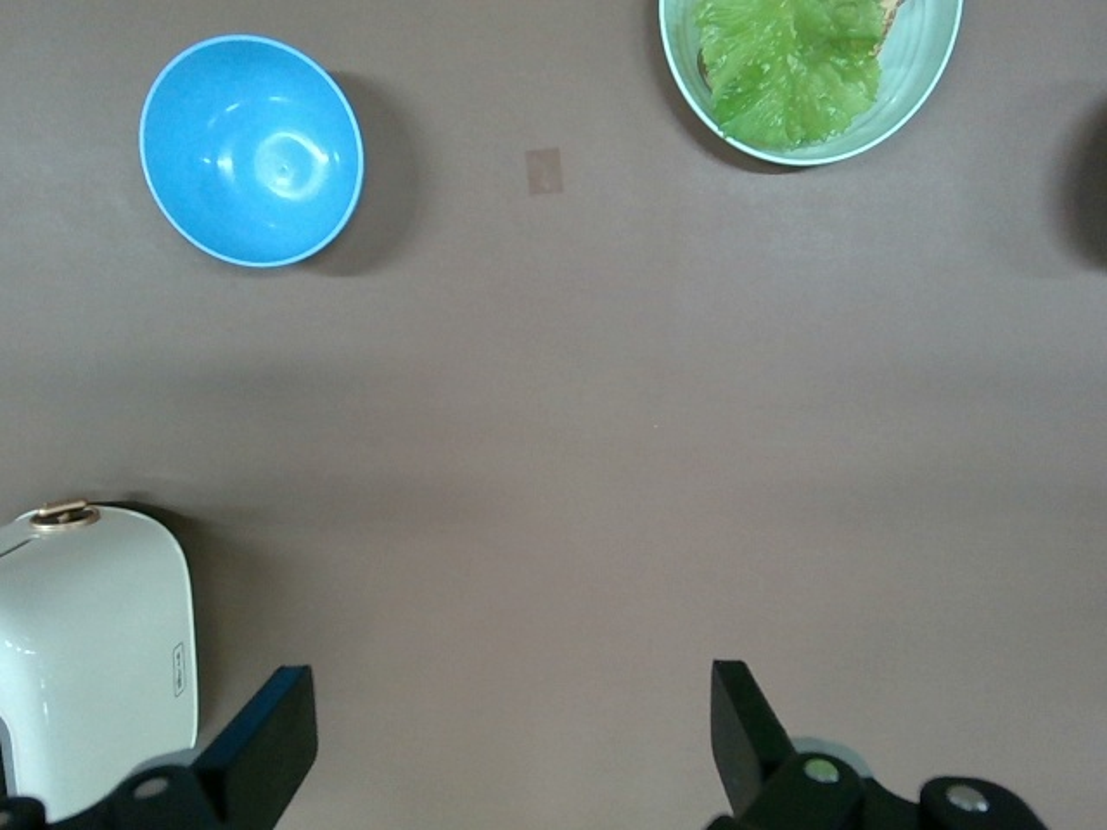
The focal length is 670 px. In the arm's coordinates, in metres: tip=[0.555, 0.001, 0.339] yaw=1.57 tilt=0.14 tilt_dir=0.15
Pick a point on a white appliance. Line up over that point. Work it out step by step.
White appliance: at (97, 644)
Going straight down, the gripper lands at: (534, 399)
Offset right in the picture ≈ -0.268 m
Offset up in the picture ≈ -0.121 m
Picture right, in the arm's axes = (cos(yaw), sin(yaw)) = (cos(1.57), sin(1.57)) = (0.001, 1.000)
Picture up, in the arm's axes = (-sin(yaw), cos(yaw)) = (-1.000, 0.001)
Move = offset right * picture right + offset up * picture up = -0.268 * (0.001, 1.000) + (-0.121) * (-1.000, 0.001) = (0.121, -0.268) m
Target = tip + move = (0.555, 0.001) + (0.121, -0.268) = (0.676, -0.267) m
Distance to move = sqrt(0.121^2 + (-0.268)^2) = 0.294 m
Lined up already (within 0.02 m)? 0.294 >= 0.02, so no
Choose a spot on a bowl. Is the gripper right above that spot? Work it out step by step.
Bowl: at (251, 151)
Going straight down, the gripper lands at: (534, 399)
Offset right in the picture ≈ -0.187 m
Offset up in the picture ≈ 0.178 m
Picture right, in the arm's axes = (cos(yaw), sin(yaw)) = (cos(1.57), sin(1.57)) = (0.001, 1.000)
Picture up, in the arm's axes = (-sin(yaw), cos(yaw)) = (-1.000, 0.001)
Move = offset right * picture right + offset up * picture up = -0.187 * (0.001, 1.000) + 0.178 * (-1.000, 0.001) = (-0.178, -0.187) m
Target = tip + move = (0.555, 0.001) + (-0.178, -0.187) = (0.377, -0.186) m
Distance to move = sqrt((-0.178)^2 + (-0.187)^2) = 0.258 m
Lined up (within 0.02 m)? 0.258 >= 0.02, so no
